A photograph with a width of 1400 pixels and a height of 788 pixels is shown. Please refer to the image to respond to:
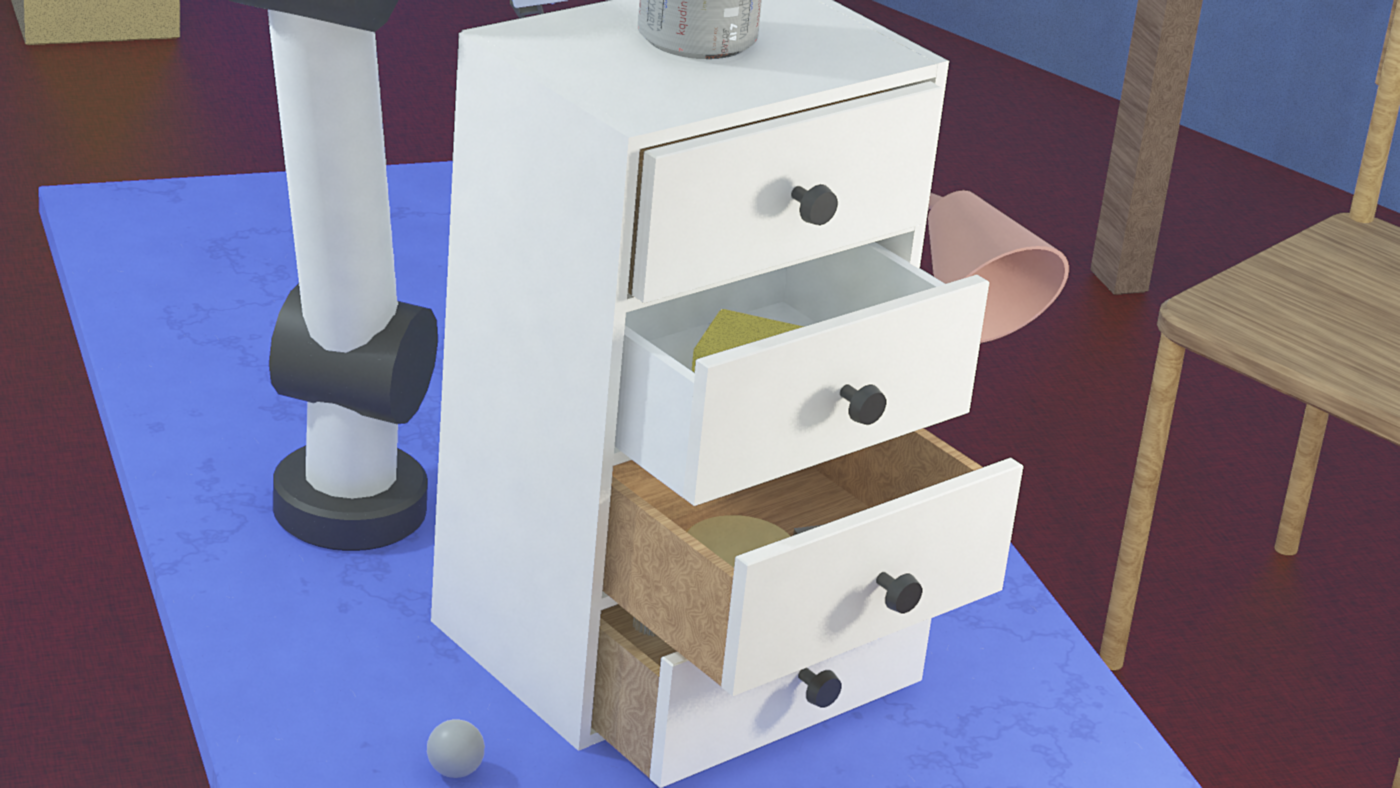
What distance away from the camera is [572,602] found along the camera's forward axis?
189.5cm

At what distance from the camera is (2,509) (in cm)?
326.7

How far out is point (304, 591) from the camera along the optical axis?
6.826 ft

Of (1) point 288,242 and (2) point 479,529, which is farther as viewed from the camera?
(1) point 288,242

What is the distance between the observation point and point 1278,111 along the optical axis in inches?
175.64

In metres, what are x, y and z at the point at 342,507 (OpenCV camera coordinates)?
(-0.275, 0.087, 2.122)

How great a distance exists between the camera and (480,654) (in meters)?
2.014

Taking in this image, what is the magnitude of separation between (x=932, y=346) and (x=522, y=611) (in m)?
0.351

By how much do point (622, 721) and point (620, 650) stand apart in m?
0.055

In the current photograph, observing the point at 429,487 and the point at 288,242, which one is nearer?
the point at 429,487

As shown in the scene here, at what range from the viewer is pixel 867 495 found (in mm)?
2011

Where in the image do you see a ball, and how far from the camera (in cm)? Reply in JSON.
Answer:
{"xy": [455, 748], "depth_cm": 187.5}

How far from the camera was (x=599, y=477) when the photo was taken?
1830mm

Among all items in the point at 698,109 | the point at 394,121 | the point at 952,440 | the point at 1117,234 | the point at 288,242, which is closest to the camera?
the point at 698,109

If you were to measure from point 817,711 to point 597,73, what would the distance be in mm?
491

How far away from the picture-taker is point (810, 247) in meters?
1.841

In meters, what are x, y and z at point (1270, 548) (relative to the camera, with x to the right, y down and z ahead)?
(0.712, 0.193, 3.444)

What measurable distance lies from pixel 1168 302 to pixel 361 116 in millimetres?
1292
